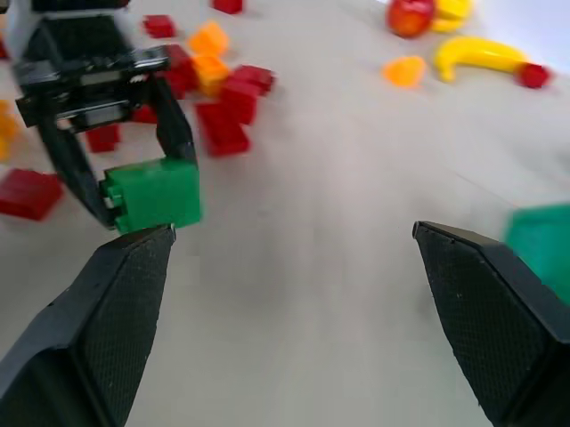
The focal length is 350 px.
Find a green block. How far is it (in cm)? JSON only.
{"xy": [153, 193], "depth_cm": 17.4}
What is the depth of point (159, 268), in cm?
9.1
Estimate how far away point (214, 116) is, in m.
0.303
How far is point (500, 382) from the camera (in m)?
0.066
